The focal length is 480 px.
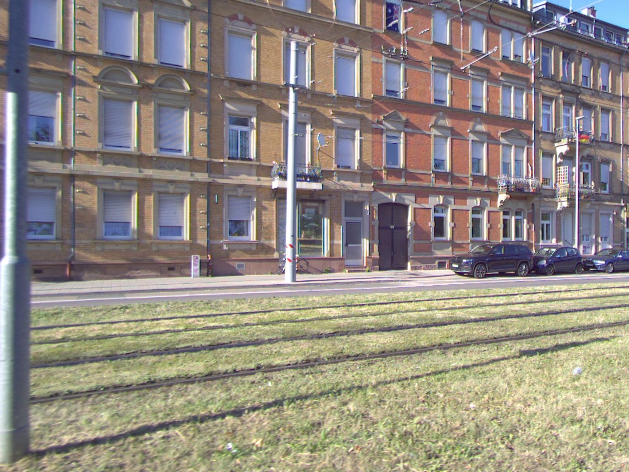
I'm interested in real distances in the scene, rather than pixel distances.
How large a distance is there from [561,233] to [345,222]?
17053mm

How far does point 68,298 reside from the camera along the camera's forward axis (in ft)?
45.3

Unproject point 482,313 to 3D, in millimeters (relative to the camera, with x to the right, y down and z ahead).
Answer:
(3163, 1396, 8726)

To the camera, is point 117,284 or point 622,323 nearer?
point 622,323

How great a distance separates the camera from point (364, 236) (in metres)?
25.6

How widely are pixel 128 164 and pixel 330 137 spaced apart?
9486 mm

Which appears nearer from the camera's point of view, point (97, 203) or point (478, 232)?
point (97, 203)

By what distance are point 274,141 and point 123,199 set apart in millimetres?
7105

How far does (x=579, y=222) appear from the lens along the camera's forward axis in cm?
3201

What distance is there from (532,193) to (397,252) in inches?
400

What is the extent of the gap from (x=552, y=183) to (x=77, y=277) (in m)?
27.7

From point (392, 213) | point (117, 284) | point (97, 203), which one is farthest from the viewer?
point (392, 213)

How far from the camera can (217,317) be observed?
8.91m

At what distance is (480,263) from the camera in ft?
75.2

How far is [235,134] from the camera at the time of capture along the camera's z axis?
23.3 m

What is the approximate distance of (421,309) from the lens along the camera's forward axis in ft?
29.9

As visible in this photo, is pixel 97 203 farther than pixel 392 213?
No

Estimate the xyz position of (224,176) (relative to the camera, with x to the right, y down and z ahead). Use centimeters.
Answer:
(-403, -261, 2269)

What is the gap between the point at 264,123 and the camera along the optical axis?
23600 mm

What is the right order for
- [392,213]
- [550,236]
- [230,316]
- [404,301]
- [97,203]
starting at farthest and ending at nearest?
[550,236] → [392,213] → [97,203] → [404,301] → [230,316]

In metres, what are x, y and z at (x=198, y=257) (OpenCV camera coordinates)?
(-5.10, 0.91, 22.27)

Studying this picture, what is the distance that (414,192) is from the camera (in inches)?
1052

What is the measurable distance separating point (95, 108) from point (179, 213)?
204 inches
